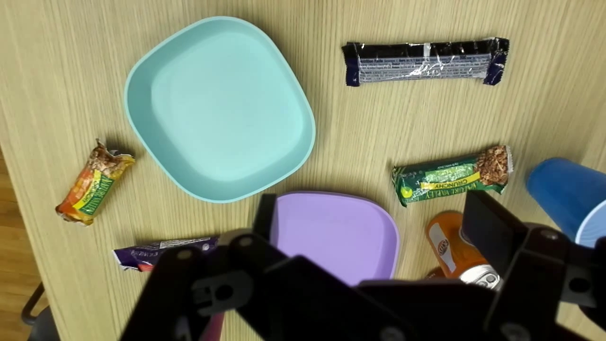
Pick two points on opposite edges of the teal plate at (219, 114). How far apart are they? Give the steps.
Actual size: about 18.7 cm
Edges: (171, 36), (268, 186)
Size in the image = sqrt((268 - 171)^2 + (186 - 36)^2) = 179 px
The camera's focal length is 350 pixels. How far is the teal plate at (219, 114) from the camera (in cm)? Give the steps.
Depth = focal length * actual size / size in the image = 350 * 18.7 / 179 = 36.6 cm
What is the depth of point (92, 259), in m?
0.49
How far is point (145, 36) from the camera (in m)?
0.37
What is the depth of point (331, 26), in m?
0.36
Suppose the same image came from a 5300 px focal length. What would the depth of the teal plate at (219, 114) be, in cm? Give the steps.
Depth = focal length * actual size / size in the image = 5300 * 18.7 / 179 = 553.7 cm
